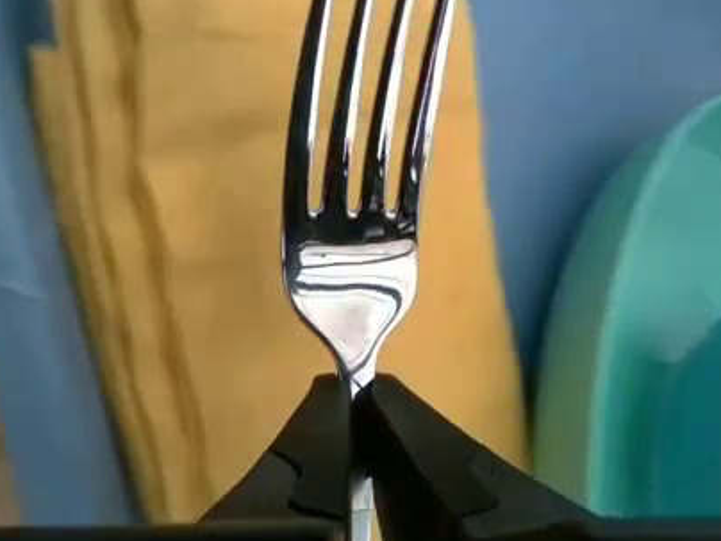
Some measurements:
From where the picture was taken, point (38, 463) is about 3.5 in away.
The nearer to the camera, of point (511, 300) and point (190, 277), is point (190, 277).
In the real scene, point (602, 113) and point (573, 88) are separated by 0.9 in, point to point.
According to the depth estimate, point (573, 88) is 8.7 in from the camera.
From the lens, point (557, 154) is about 8.4 in away.
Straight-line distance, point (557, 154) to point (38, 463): 7.4 in.
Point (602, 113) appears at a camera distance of 9.2 in.
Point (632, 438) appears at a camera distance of 8.8 in.
